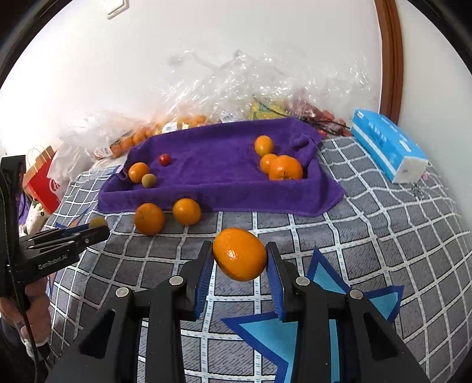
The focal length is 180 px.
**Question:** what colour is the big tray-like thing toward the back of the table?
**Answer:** it's purple.

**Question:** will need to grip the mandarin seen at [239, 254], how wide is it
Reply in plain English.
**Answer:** The mandarin seen at [239, 254] has a width of 3.6 cm.

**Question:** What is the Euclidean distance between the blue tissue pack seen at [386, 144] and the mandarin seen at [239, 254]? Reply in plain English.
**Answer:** A string stretched from the blue tissue pack seen at [386, 144] to the mandarin seen at [239, 254] would measure 28.0 cm.

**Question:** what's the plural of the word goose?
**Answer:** the plural of goose is geese.

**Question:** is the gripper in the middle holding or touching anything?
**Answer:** yes, it has a round orange fruit between the tips of its two black fingers.

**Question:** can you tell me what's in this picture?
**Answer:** a black two-fingered gripper is over a table with a patterned tile-like surface, with several orange fruits, a purple tray-like thing, clear plastic bags and a blue and white box around it.

